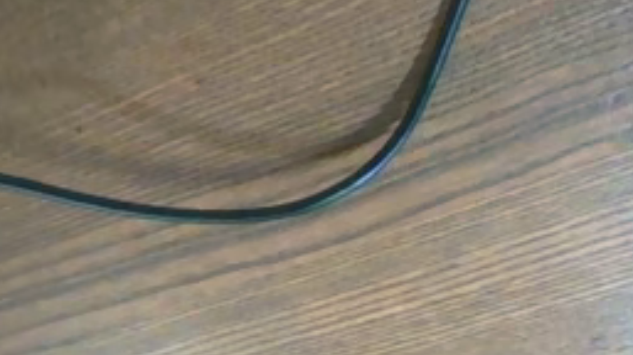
Find the depth of the spot at pixel (525, 306). (Unit: inches) Roughly is fine.
=> Around 10 inches.
Estimate the distance between the camera and the spot at pixel (48, 287). (Unit: inches) Roughly is fine.
=> Around 11 inches.
What's the length of the vector from the spot at pixel (277, 171) to the spot at pixel (449, 40)? (Unit: inches) Roughly is fine.
=> Around 3 inches.
